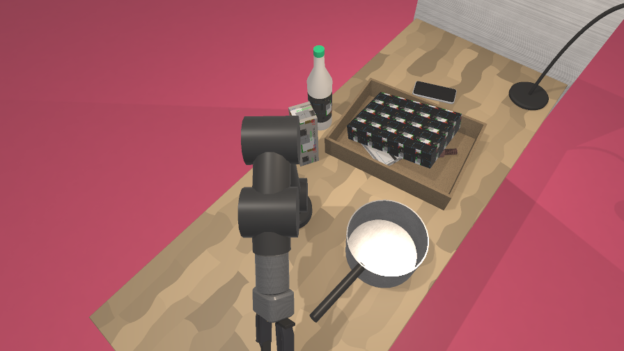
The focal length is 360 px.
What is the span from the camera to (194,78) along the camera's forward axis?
2.239 metres

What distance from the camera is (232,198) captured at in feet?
3.546

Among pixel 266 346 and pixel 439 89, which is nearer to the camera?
pixel 266 346

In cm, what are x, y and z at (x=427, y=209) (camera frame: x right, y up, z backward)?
(33.5, -9.8, -104.0)

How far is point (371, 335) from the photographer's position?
870 millimetres

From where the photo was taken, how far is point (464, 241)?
64.00 inches

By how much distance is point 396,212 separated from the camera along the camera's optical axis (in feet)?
3.173

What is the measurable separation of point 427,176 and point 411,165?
0.189 feet

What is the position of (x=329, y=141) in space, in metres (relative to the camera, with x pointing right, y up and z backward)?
(0.054, 0.104, -1.090)

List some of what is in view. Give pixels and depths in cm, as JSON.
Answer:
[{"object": "bottle", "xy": [320, 90], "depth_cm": 104.7}, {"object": "phone", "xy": [434, 92], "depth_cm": 126.7}, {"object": "box", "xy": [307, 132], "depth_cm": 100.3}]

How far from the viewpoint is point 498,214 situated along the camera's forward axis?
1.689 meters

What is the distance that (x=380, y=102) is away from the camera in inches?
46.03

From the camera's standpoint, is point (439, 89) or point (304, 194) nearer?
point (304, 194)

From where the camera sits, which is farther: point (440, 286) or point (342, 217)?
point (440, 286)

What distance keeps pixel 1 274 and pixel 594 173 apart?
2840mm

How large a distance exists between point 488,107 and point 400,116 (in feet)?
1.182

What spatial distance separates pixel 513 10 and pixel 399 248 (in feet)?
3.012

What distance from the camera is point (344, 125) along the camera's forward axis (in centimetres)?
118.3
